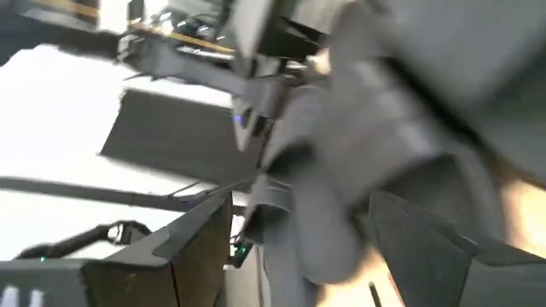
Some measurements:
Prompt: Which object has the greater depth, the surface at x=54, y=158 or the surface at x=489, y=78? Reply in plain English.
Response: Between the surface at x=54, y=158 and the surface at x=489, y=78, the more distant from the lens is the surface at x=54, y=158.

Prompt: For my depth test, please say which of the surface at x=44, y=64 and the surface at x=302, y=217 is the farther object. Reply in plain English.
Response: Between the surface at x=44, y=64 and the surface at x=302, y=217, the object deeper in the scene is the surface at x=44, y=64.

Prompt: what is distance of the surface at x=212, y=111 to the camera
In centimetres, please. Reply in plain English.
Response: The distance from the camera to the surface at x=212, y=111 is 332.7 cm.

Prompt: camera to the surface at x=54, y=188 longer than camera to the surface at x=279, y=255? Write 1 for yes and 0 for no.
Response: 1

